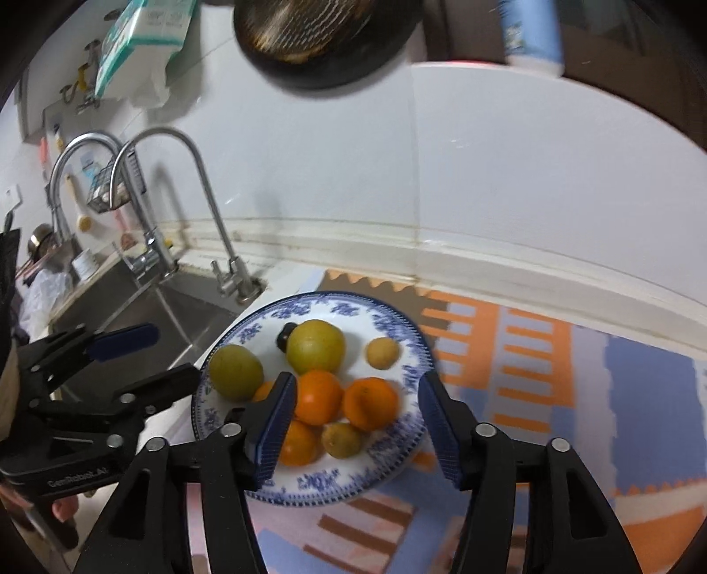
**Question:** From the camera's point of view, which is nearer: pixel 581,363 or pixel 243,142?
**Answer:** pixel 581,363

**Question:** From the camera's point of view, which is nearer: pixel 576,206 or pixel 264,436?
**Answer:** pixel 264,436

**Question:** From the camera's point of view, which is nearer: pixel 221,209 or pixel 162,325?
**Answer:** pixel 162,325

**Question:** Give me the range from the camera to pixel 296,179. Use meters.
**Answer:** roughly 0.33 m

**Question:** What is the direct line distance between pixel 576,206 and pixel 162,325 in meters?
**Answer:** roughly 0.57 m

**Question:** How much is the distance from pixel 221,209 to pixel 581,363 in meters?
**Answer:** roughly 0.56 m

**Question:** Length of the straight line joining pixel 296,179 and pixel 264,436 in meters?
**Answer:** roughly 0.33 m

